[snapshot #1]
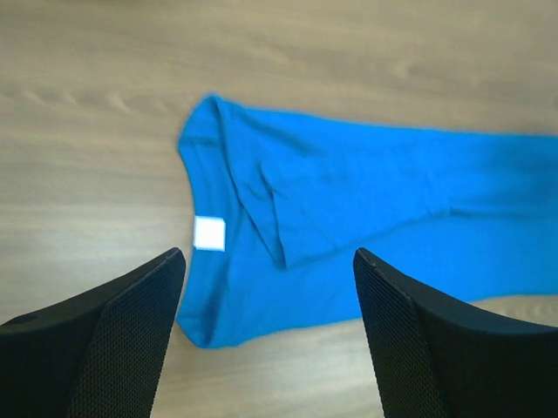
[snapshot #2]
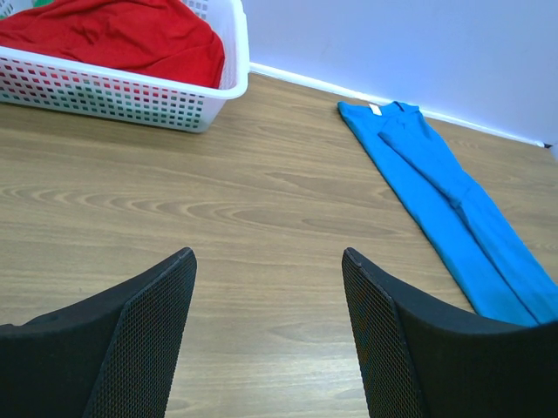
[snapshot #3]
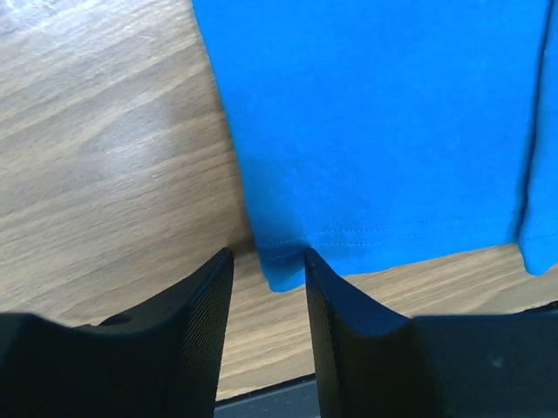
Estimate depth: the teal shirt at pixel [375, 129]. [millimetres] The distance from the camera to the teal shirt at pixel [375, 129] is 122mm.
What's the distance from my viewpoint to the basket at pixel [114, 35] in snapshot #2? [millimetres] The camera's distance to the basket at pixel [114, 35] in snapshot #2 comes out to 467mm.
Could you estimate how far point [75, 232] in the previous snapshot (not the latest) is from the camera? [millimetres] The distance from the camera to point [75, 232] in the previous snapshot (not the latest) is 361mm.
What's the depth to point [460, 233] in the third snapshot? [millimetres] The camera's distance to point [460, 233] in the third snapshot comes out to 153mm.
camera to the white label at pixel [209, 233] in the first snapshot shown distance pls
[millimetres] In camera coordinates, the white label at pixel [209, 233] in the first snapshot shown has a depth of 282mm.
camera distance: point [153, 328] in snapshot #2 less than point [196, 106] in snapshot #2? Yes.
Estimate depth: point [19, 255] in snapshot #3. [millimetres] From where the picture was taken, point [19, 255] in snapshot #3 is about 139mm away.
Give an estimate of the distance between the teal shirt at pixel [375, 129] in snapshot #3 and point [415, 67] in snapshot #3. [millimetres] The 3D distance between the teal shirt at pixel [375, 129] in snapshot #3 and point [415, 67] in snapshot #3 comes to 24mm.
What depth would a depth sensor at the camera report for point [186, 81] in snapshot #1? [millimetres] Along the camera's viewing axis, point [186, 81] in snapshot #1 is 308mm out.
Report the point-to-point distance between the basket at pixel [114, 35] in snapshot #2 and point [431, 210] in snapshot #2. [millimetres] Straight-line distance, the basket at pixel [114, 35] in snapshot #2 to point [431, 210] in snapshot #2: 541mm.
